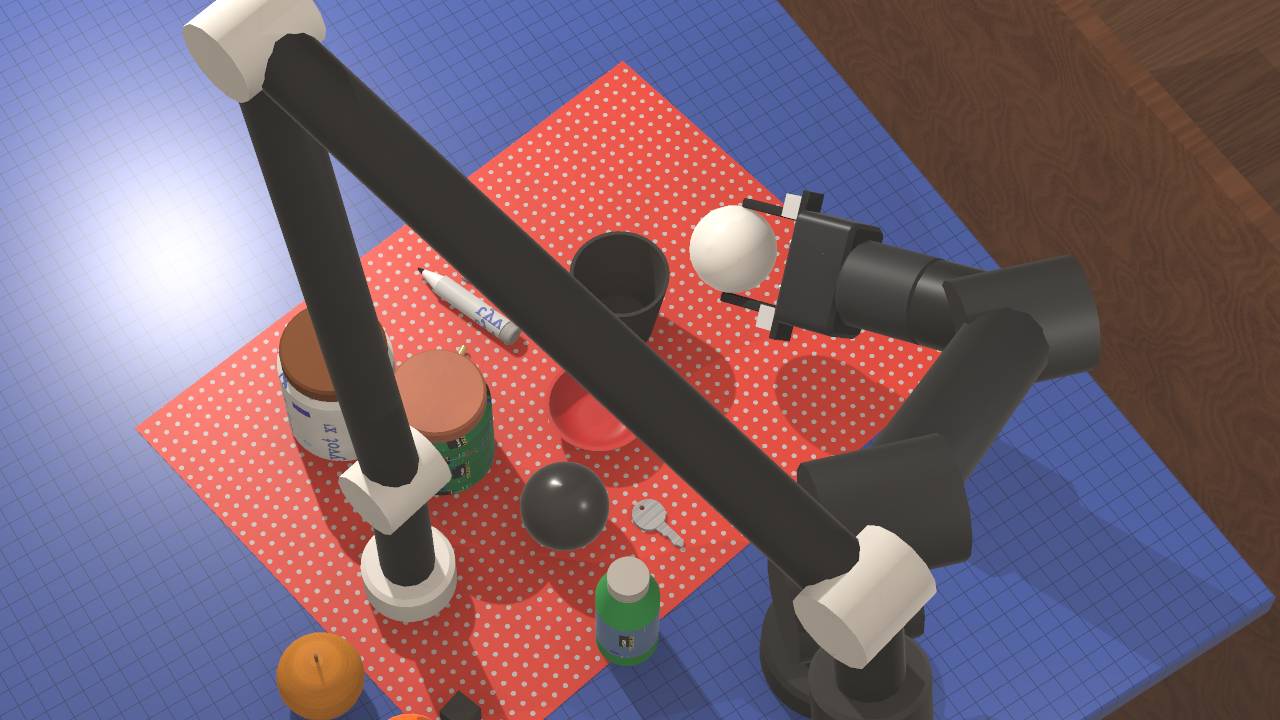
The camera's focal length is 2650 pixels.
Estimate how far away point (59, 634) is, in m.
1.954
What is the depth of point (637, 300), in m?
2.092
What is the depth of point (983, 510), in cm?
201.2
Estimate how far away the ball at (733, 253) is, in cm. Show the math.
Real size ≈ 6.4 cm
Endpoints: (733, 206), (733, 292)
Apparent size = 292 − 206 = 86 px
Distance = focal length × real size / apparent size = 2650 × 6.4 / 86 = 197.2 cm
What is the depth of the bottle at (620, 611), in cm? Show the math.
Real size ≈ 4.5 cm
Endpoints: (595, 611), (659, 611)
Apparent size = 659 − 595 = 64 px
Distance = focal length × real size / apparent size = 2650 × 4.5 / 64 = 186.3 cm
